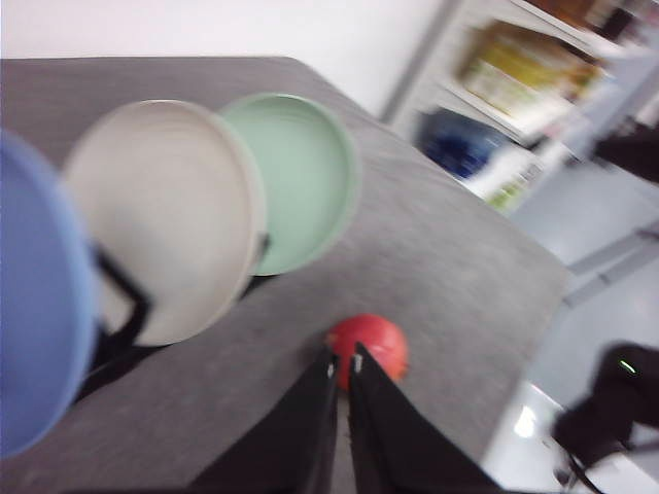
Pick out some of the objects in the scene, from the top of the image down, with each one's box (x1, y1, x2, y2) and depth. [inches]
1. green plate: [221, 94, 360, 275], 20.8 in
2. beige plate: [65, 101, 266, 346], 16.7 in
3. blue plate: [0, 131, 97, 457], 11.2 in
4. red apple: [326, 314, 408, 390], 18.1 in

